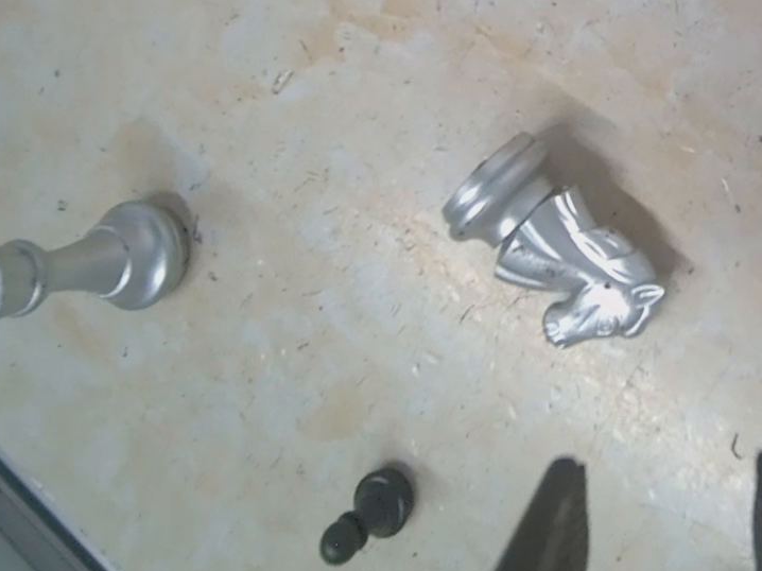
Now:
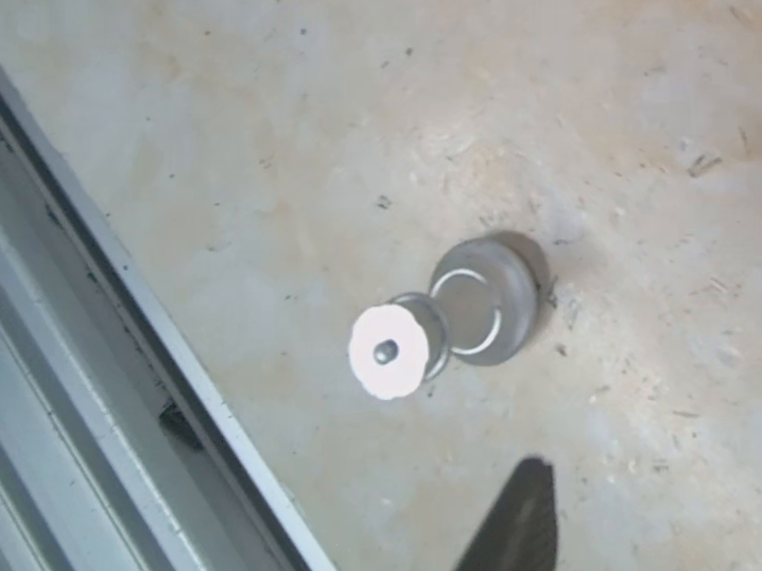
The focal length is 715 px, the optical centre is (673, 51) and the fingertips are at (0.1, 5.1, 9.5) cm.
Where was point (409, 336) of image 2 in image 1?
out of view
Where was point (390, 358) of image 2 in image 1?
out of view
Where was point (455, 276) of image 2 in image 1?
[91, 233]
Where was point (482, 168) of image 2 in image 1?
[126, 148]
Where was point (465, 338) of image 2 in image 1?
[101, 281]
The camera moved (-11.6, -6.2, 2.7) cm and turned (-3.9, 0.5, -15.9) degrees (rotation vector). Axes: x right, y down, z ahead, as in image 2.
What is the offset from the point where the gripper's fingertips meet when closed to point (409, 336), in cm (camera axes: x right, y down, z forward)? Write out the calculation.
In image 1: out of view, so can't triangulate
Depth: about 14.0 cm
Right of the camera: about -5.2 cm
Down from the camera: about 5.2 cm
Offset = (right, down, depth) - fingertips = (-5.2, 5.2, 14.0) - (0.1, 5.1, 9.5) = (-5.3, 0.1, 4.5) cm
Would the fingertips close on that exact spot? no
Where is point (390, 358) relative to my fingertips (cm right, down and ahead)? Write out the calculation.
In image 1: out of view, so can't triangulate
Depth: about 14.2 cm
Right of the camera: about -5.6 cm
Down from the camera: about 5.7 cm
Offset = (right, down, depth) - fingertips = (-5.6, 5.7, 14.2) - (0.1, 5.1, 9.5) = (-5.7, 0.6, 4.7) cm
Would the fingertips close on that exact spot? no
